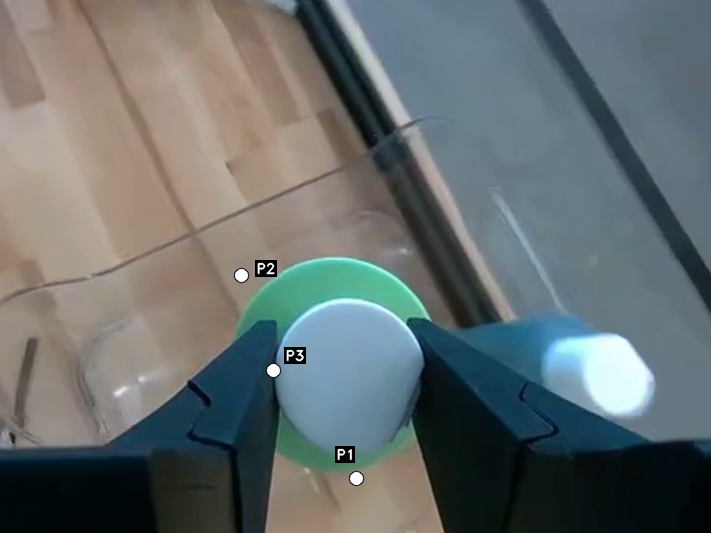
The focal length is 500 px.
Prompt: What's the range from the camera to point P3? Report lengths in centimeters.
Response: 9

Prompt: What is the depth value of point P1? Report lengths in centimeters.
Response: 31

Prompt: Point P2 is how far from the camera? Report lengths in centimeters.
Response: 32

